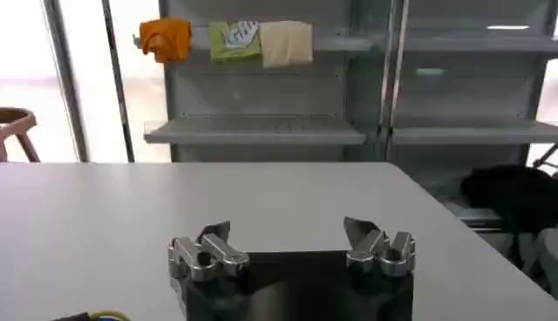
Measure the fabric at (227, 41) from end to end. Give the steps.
True size ≈ 18.1 cm
Edges: (210, 42), (259, 40)
Apparent size = √((259 − 210)² + (42 − 40)²) = 49 px
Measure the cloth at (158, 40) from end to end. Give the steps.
True size ≈ 18.5 cm
Edges: (140, 40), (190, 40)
Apparent size = 190 − 140 = 50 px
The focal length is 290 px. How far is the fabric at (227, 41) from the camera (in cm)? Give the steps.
Depth = focal length × true size / apparent size = 290 × 18.1 / 49 = 107.1 cm
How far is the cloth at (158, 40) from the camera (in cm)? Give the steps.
Depth = focal length × true size / apparent size = 290 × 18.5 / 50 = 107.3 cm
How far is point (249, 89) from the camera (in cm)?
148.1
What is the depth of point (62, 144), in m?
1.852
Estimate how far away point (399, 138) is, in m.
1.173
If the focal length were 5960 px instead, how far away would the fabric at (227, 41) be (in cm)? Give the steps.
Depth = focal length × true size / apparent size = 5960 × 18.1 / 49 = 2201.6 cm
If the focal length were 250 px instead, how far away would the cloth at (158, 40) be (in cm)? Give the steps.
Depth = focal length × true size / apparent size = 250 × 18.5 / 50 = 92.5 cm
